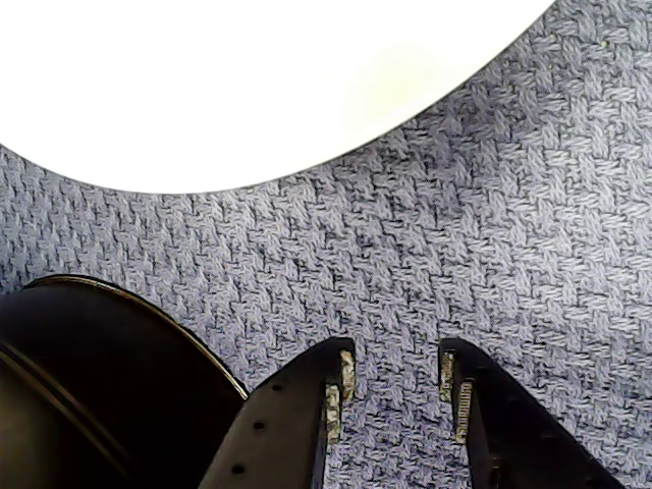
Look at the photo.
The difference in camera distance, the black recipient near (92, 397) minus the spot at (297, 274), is -3 cm.
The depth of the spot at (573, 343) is 12 cm.
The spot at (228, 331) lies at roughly 16 cm from the camera.
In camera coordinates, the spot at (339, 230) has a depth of 14 cm.
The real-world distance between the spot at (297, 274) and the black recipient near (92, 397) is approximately 6 cm.
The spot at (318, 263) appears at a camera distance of 14 cm.
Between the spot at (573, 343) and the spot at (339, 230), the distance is 6 cm.
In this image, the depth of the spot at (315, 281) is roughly 14 cm.
